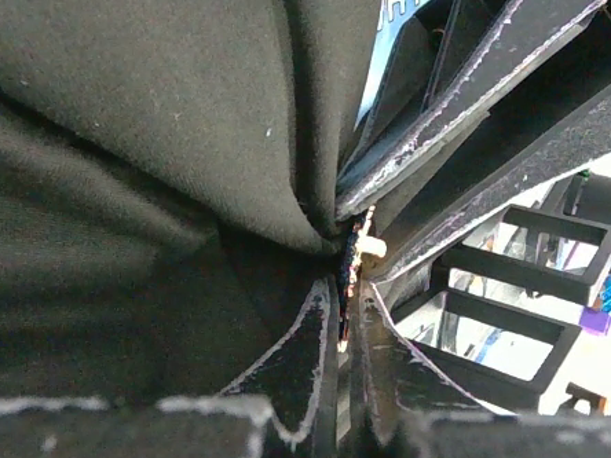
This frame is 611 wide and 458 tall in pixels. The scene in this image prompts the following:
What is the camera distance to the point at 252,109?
0.129 meters

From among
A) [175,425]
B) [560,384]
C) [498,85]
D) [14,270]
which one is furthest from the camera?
[560,384]

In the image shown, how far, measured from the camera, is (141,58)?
0.102 m

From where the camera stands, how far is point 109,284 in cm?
12.0

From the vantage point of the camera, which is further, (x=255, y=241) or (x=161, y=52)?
(x=255, y=241)

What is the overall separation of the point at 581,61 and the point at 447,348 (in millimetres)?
187

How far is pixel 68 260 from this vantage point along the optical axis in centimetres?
11.0

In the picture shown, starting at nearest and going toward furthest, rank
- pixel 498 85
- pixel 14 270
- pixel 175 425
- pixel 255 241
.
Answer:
pixel 175 425 → pixel 14 270 → pixel 498 85 → pixel 255 241

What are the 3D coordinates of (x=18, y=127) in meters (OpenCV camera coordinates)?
(-0.043, -0.015, 0.093)

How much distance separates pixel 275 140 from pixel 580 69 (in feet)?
0.259

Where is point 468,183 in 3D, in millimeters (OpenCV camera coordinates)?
(39, -11, 139)

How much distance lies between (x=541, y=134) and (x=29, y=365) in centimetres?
11.5

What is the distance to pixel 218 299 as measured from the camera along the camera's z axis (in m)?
0.147

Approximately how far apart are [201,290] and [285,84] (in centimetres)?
5.2

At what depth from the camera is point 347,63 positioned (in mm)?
153

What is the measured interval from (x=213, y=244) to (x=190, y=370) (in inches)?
1.26

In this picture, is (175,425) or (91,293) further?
(91,293)

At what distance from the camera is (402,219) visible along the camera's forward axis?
5.88 inches

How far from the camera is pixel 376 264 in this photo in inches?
5.63

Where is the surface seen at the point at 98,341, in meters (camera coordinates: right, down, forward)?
(-0.041, 0.022, 0.122)

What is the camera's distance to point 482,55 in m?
0.127

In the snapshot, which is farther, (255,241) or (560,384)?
(560,384)

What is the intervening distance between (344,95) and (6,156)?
8.5cm
